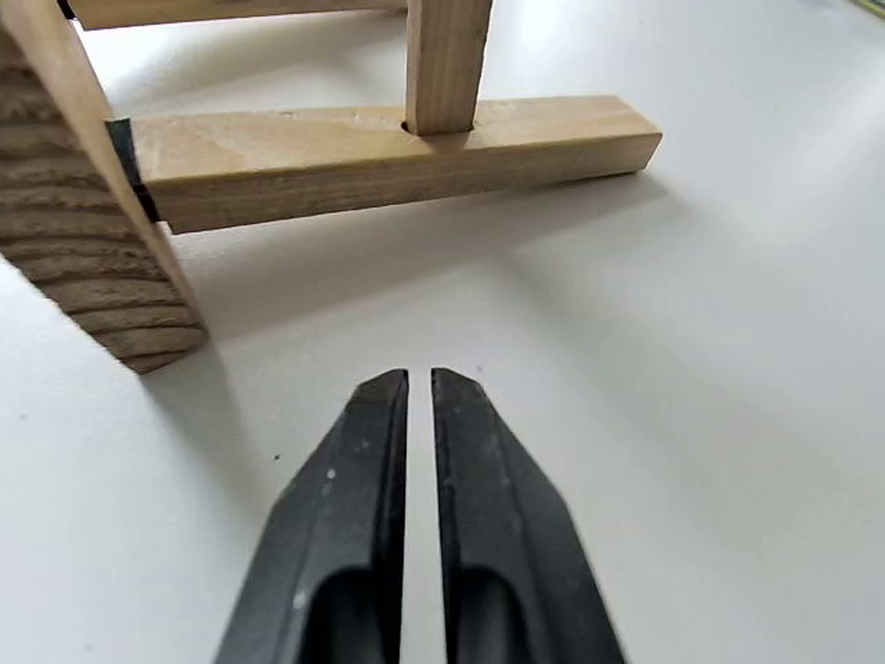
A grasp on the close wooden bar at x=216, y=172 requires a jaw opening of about 3 centimetres.
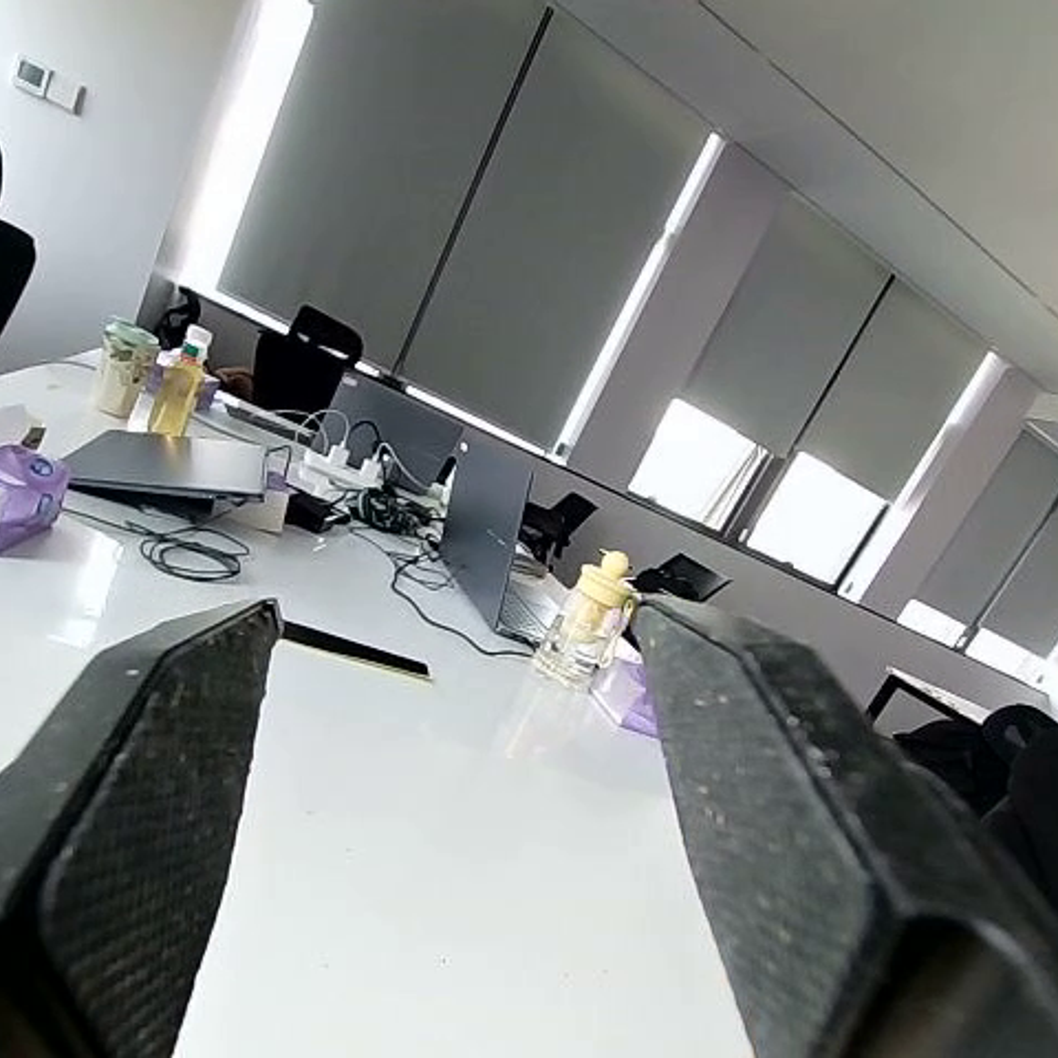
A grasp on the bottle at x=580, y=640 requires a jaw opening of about 8 centimetres.
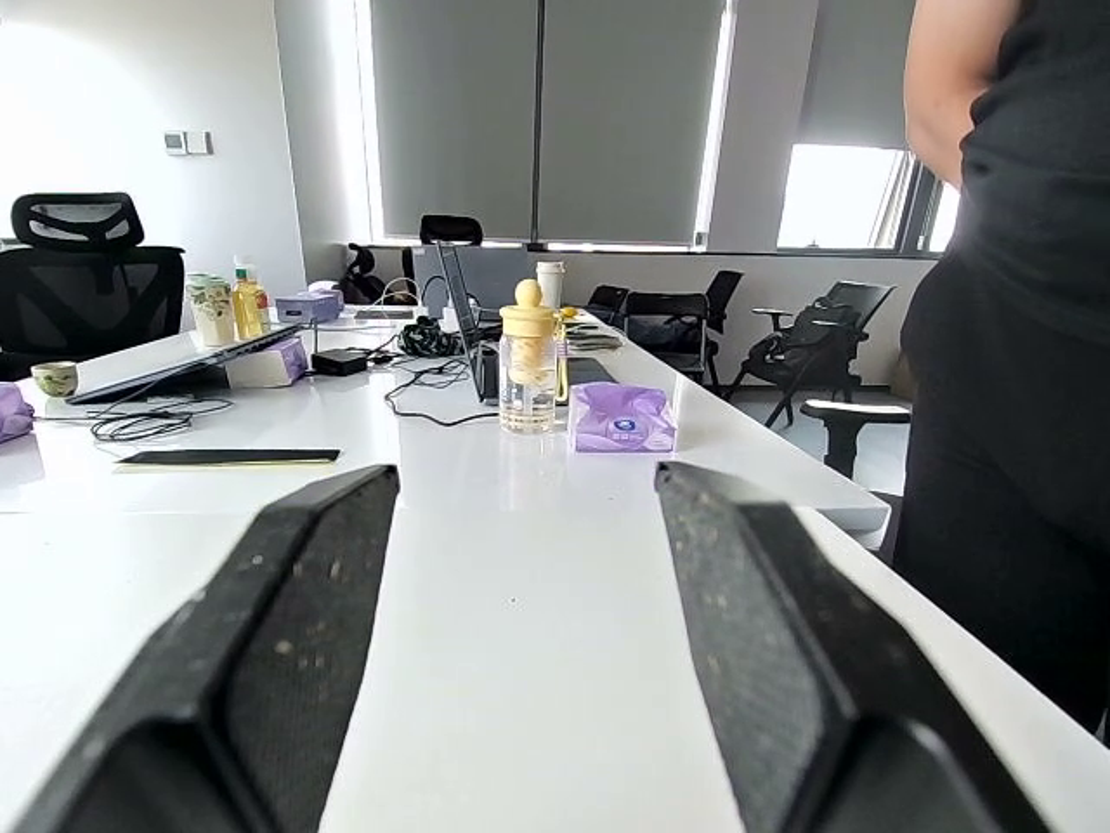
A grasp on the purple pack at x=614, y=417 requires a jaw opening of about 8 centimetres.
